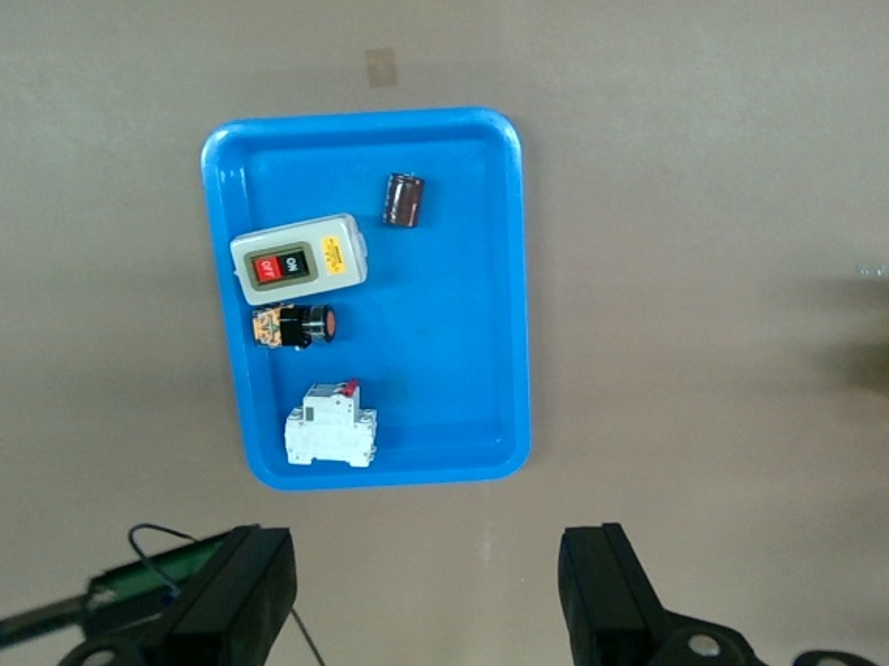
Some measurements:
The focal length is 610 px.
the blue tray at (x=432, y=335) camera depth	56 cm
the blue tray at (x=432, y=335) breadth	26 cm
